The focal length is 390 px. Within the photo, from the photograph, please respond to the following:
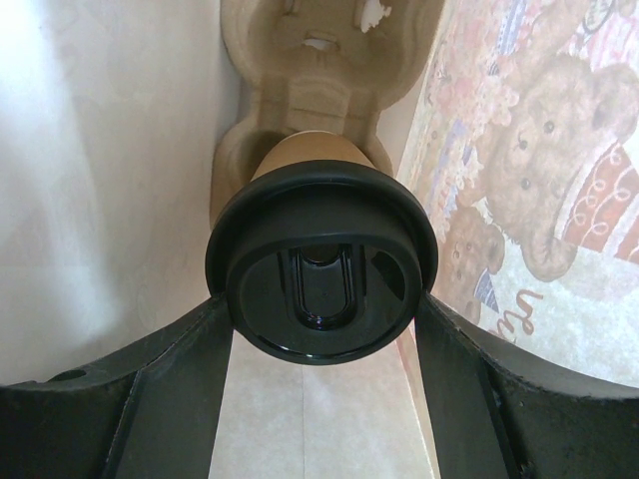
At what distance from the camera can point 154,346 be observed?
8.9 centimetres

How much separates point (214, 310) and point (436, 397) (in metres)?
0.068

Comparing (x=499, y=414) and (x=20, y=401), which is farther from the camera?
(x=499, y=414)

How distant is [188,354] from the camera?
9.0 cm

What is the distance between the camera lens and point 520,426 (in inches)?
2.42

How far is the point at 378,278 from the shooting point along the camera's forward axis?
0.458 ft

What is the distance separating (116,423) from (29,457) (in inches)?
0.53

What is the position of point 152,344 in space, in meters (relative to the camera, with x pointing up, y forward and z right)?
(-0.023, 0.090, -0.040)

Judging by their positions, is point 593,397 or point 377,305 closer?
point 593,397

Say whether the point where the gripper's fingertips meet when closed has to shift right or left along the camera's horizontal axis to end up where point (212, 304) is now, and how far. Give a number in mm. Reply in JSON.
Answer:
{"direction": "left", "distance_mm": 34}

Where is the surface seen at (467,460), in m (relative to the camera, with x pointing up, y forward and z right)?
(-0.047, 0.084, 0.030)

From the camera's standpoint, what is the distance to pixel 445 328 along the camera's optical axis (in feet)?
0.336

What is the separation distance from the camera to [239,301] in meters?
0.130

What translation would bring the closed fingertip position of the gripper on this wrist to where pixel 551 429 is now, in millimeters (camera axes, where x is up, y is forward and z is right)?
(-8, -94, 33)

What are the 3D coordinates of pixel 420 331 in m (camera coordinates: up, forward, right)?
(-0.028, 0.127, 0.030)

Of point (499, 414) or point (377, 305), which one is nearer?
point (499, 414)

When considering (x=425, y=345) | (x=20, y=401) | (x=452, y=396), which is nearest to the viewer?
(x=20, y=401)

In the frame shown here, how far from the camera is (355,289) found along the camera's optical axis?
14.1cm

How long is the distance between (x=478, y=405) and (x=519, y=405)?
1.8 centimetres

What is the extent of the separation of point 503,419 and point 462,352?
2.2 cm

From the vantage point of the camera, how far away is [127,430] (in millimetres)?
63

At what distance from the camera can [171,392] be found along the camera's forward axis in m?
0.080

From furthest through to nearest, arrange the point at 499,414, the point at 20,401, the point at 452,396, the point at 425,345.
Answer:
the point at 425,345
the point at 452,396
the point at 499,414
the point at 20,401

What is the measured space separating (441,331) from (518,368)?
3.1cm

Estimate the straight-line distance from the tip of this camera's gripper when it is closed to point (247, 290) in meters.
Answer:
0.030

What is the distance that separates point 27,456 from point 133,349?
0.132 ft
